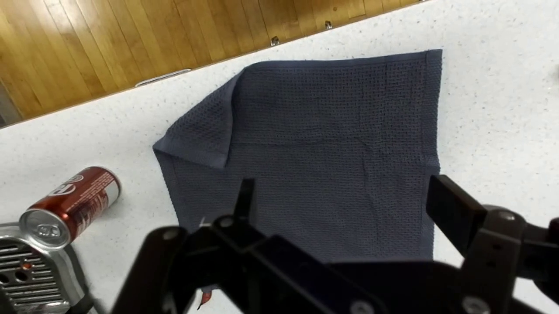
Question: Does the can surpass 70 millimetres in width? (Y/N)
Answer: N

